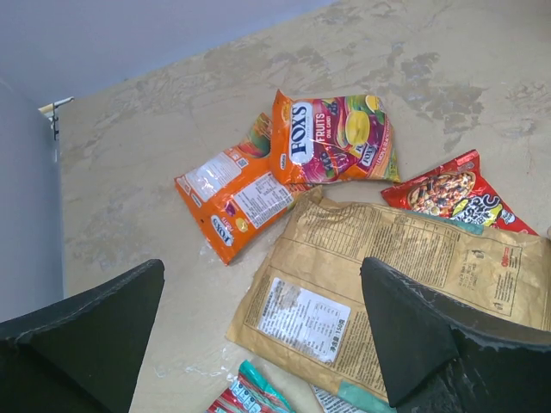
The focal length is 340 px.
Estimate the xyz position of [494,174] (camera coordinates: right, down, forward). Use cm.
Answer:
(26.5, -4.4, 40.9)

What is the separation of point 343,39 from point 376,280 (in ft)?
1.676

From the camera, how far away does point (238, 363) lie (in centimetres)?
36.9

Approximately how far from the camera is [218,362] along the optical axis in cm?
37.2

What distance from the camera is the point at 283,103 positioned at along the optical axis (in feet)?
1.505

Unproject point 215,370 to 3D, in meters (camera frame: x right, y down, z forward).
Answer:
(-0.071, 0.179, 0.370)

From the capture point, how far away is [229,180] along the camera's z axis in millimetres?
420

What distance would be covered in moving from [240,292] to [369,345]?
0.157 metres

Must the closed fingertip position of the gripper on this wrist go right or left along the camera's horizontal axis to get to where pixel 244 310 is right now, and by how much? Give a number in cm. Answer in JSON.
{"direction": "left", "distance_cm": 3.1}

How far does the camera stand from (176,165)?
487 mm

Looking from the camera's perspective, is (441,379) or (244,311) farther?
(244,311)

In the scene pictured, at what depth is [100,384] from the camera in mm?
94

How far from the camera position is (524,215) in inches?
15.12

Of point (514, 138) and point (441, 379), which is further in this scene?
point (514, 138)

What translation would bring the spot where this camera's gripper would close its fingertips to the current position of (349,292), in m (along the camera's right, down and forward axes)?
(0.079, 0.060, 0.193)

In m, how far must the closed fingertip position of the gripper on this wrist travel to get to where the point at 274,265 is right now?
0.221

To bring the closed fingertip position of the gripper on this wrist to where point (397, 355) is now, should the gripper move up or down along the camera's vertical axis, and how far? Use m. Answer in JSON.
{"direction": "down", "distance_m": 0.022}

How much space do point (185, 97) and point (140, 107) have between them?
0.077 m

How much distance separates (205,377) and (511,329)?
0.363 m

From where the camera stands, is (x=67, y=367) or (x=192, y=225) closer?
(x=67, y=367)

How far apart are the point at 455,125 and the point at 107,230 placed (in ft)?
1.629

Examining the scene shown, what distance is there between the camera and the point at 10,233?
1.382 ft

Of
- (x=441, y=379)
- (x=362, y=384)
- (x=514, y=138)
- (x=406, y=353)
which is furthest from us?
(x=514, y=138)

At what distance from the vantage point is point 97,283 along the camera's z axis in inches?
17.05

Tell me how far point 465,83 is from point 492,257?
0.275m

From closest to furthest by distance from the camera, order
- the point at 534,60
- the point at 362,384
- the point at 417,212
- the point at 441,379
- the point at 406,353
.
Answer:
1. the point at 441,379
2. the point at 406,353
3. the point at 362,384
4. the point at 417,212
5. the point at 534,60

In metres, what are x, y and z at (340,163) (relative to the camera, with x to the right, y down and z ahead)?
(0.074, -0.056, 0.411)
